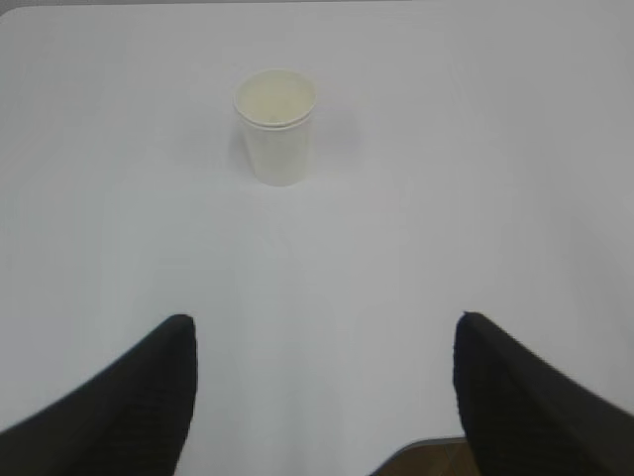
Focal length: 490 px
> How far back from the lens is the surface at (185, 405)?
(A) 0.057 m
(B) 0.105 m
B
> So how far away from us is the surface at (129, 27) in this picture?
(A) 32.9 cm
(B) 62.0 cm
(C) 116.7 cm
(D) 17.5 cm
B
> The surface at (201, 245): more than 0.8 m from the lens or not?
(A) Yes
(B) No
B
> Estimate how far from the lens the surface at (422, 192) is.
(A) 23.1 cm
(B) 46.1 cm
B
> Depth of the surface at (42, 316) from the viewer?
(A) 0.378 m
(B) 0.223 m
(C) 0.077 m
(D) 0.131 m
A
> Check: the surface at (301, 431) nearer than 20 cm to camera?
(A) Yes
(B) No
B
